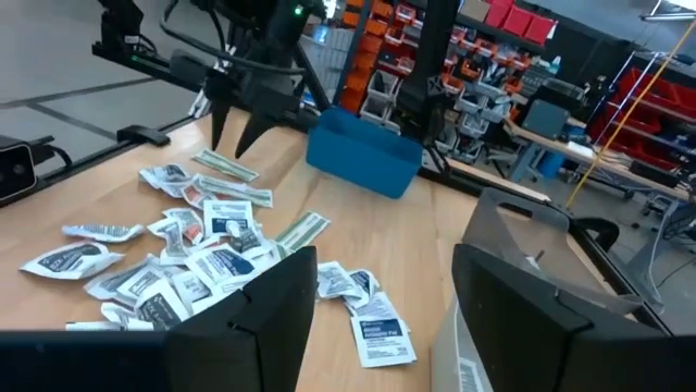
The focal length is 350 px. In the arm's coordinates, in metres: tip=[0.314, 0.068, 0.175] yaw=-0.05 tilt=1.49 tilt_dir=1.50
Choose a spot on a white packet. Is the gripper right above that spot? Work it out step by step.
White packet: at (81, 259)
Spot straight below the gripper: below the image
Error right in the image ≈ -0.188 m
Error up in the image ≈ 0.138 m
Image right, in the arm's axes = (cos(yaw), sin(yaw)) = (cos(-0.05), sin(-0.05)) = (0.999, -0.050)
Image up, in the arm's axes = (-sin(yaw), cos(yaw)) = (0.050, 0.999)
Move = error right × image right + error up × image up = -0.188 × (0.999, -0.050) + 0.138 × (0.050, 0.999) = (-0.181, 0.147) m
Goal = tip + move = (0.314, 0.068) + (-0.181, 0.147) = (0.133, 0.215) m
Length of the move = √((-0.181)² + 0.147²) = 0.233 m
Lined up (within 0.02 m)? 0.233 ≥ 0.02, so no
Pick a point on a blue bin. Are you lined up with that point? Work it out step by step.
Blue bin: at (356, 151)
Spot straight below the gripper: below the image
Error right in the image ≈ 0.029 m
Error up in the image ≈ 0.435 m
Image right, in the arm's axes = (cos(yaw), sin(yaw)) = (cos(-0.05), sin(-0.05)) = (0.999, -0.050)
Image up, in the arm's axes = (-sin(yaw), cos(yaw)) = (0.050, 0.999)
Move = error right × image right + error up × image up = 0.029 × (0.999, -0.050) + 0.435 × (0.050, 0.999) = (0.051, 0.433) m
Goal = tip + move = (0.314, 0.068) + (0.051, 0.433) = (0.365, 0.501) m
Length of the move = √(0.051² + 0.433²) = 0.436 m
Lined up (within 0.02 m)? 0.436 ≥ 0.02, so no
